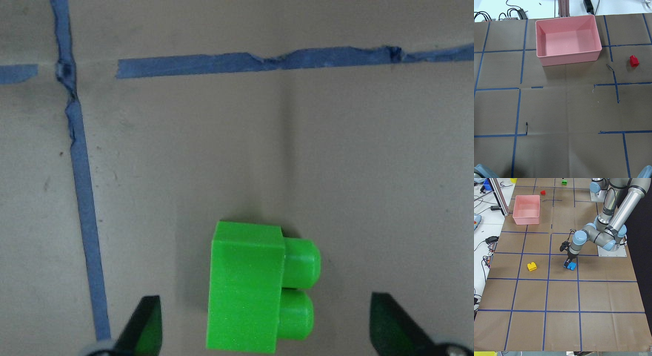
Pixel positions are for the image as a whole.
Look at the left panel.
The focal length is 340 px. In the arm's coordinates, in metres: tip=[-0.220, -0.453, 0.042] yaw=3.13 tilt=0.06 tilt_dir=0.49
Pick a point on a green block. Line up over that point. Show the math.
Green block: pixel (255, 297)
Going straight down, the gripper lands at: (263, 285)
Error right in the image: about -0.005 m
Error up in the image: about -0.006 m
Image right, in the arm's axes = (cos(yaw), sin(yaw)) = (cos(3.13), sin(3.13)) = (-1.000, 0.012)
Image up, in the arm's axes = (-sin(yaw), cos(yaw)) = (-0.012, -1.000)
Move = error right * image right + error up * image up = -0.005 * (-1.000, 0.012) + (-0.006) * (-0.012, -1.000) = (0.005, 0.006) m
Target = tip + move = (-0.220, -0.453) + (0.005, 0.006) = (-0.215, -0.447) m
Distance to move = sqrt(0.005^2 + 0.006^2) = 0.008 m
Lined up before the move (within 0.02 m)? 0.008 < 0.02, so yes
